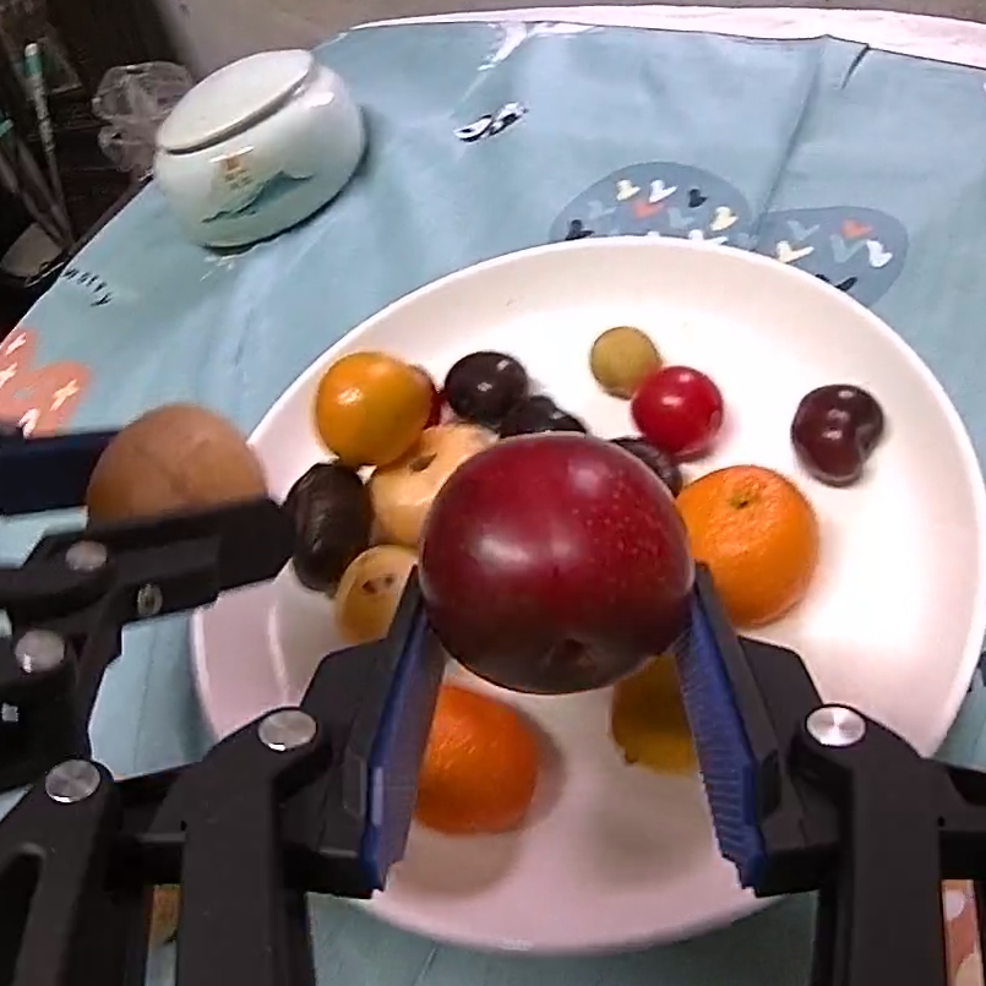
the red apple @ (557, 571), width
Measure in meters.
Roughly 0.038m.
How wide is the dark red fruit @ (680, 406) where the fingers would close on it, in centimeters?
I'd say 3.0cm.
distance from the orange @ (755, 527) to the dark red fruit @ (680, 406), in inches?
Around 2.4in.
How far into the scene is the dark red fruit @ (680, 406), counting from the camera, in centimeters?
About 24.3cm from the camera.
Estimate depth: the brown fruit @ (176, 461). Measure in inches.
The camera is 5.2in from the brown fruit @ (176, 461).
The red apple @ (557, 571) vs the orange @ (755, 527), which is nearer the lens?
Closer: the red apple
